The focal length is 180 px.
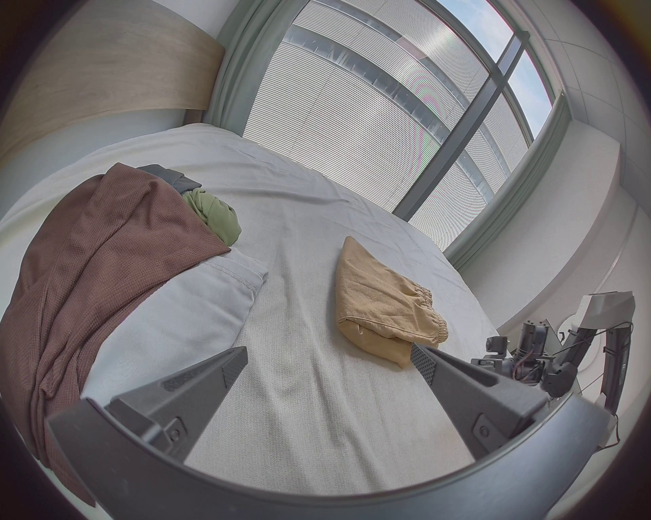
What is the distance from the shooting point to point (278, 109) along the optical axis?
84.5cm

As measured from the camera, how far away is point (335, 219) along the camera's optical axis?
56.1cm

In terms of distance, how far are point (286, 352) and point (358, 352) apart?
0.381 ft

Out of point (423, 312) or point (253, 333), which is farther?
point (423, 312)

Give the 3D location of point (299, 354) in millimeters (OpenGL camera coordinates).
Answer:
(-34, -119, -207)

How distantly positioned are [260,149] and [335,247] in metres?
0.77

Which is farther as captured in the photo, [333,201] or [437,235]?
[437,235]

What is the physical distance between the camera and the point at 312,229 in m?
0.44

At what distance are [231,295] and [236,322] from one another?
3.3cm

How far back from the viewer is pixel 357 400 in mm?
193

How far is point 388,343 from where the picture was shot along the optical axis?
0.843ft

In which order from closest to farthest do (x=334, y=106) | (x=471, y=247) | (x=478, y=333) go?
(x=478, y=333)
(x=334, y=106)
(x=471, y=247)

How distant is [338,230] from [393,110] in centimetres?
109.1

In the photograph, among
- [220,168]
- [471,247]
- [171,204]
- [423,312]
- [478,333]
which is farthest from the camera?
[471,247]

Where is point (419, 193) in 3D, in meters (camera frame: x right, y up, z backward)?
(0.752, 0.551, -1.266)

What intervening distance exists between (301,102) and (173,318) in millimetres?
1241

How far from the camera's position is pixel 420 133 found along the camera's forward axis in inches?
40.27

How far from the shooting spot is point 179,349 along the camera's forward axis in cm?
12.0

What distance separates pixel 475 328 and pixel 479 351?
160mm

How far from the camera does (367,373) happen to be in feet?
0.76

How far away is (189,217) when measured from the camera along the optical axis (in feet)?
0.68

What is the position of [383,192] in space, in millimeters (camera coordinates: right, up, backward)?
(459, 549, -1310)

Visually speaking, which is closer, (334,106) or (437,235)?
(334,106)
